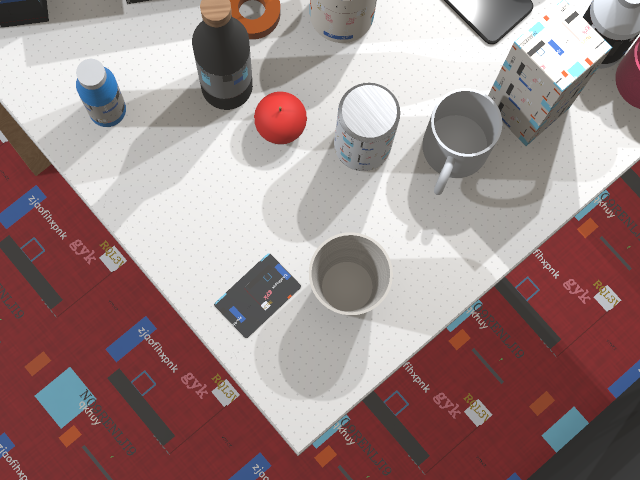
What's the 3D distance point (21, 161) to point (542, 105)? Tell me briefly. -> That's roughly 131 cm.
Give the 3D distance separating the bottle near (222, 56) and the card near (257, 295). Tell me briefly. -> I'd say 27 cm.
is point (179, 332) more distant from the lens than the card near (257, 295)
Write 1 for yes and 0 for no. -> 1
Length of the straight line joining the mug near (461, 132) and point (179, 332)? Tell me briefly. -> The distance is about 100 cm.
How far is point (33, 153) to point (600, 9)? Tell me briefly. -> Somewhere around 122 cm.
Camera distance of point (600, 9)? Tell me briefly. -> The depth is 134 cm.
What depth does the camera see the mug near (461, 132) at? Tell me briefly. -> About 142 cm.
